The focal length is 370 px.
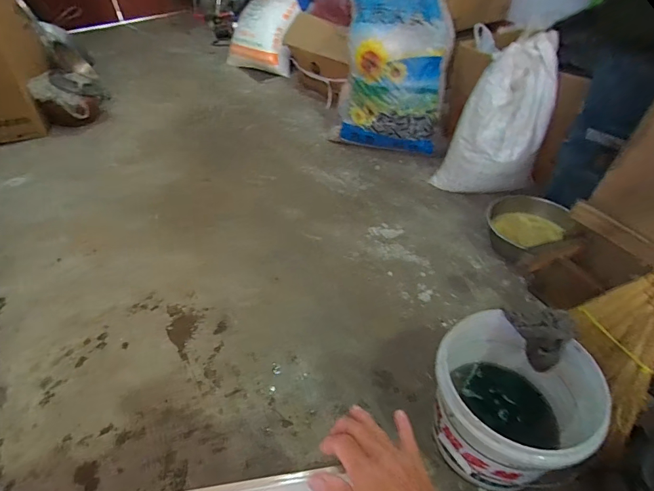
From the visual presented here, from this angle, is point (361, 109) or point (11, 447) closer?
point (11, 447)

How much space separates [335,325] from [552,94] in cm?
108.3

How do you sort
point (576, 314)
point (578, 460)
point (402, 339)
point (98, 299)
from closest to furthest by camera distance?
point (578, 460)
point (576, 314)
point (402, 339)
point (98, 299)

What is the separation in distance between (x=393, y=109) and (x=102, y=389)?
1.36 meters

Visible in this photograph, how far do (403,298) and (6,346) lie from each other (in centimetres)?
108.9

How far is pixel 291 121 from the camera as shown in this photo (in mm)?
2077

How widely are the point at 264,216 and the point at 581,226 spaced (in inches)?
37.71

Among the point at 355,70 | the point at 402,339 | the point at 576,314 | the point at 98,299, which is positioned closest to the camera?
the point at 576,314

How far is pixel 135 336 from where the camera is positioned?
3.334 ft

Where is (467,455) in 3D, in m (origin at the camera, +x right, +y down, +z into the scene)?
(0.249, 0.374, 0.664)

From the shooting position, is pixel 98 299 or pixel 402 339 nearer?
pixel 402 339

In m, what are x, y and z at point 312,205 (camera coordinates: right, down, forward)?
(-0.052, -0.145, 1.334)

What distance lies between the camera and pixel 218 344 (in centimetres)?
97.9

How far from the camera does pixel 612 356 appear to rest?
765mm

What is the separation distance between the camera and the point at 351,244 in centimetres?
129.0

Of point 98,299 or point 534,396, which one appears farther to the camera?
point 98,299

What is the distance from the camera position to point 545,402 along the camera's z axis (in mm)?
750

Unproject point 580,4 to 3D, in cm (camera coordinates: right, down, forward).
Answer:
(98.7, -93.8, 145.4)

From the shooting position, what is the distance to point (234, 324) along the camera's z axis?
102.0 cm

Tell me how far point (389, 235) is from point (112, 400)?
2.886 feet

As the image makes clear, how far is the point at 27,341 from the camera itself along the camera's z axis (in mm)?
1020

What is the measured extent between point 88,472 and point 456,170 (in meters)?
1.36

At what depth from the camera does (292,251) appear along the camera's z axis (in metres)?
1.16
